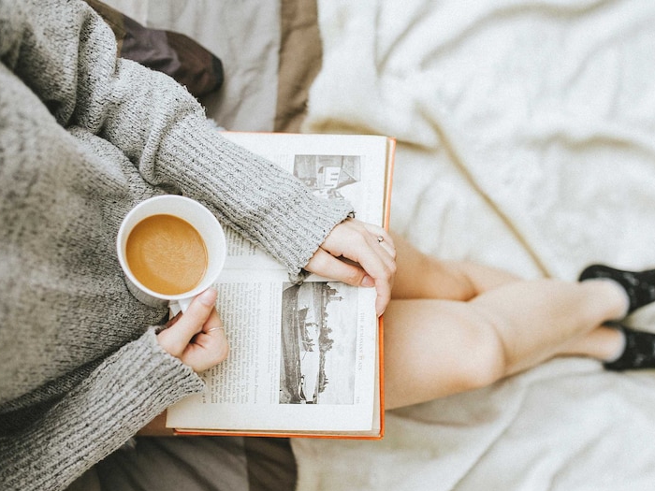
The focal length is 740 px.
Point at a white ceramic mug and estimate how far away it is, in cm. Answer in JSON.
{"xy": [199, 225], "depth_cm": 65.8}
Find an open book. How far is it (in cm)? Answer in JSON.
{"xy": [304, 321], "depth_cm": 72.0}
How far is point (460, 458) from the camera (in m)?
0.917
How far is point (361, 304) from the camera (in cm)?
72.0
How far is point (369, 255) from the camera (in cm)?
68.8
